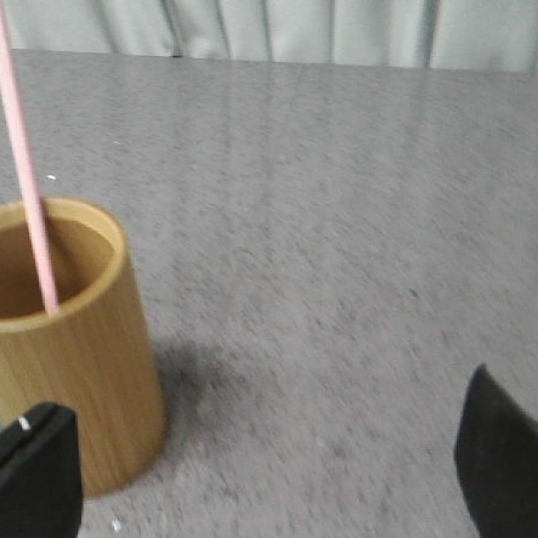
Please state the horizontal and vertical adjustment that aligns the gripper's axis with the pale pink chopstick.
10.2 cm left and 0.0 cm up, roughly.

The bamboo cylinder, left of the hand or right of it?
Left, no doubt.

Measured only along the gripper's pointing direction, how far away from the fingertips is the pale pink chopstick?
16.0 cm forward.

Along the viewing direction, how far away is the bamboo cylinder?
Maybe 24.6 cm.

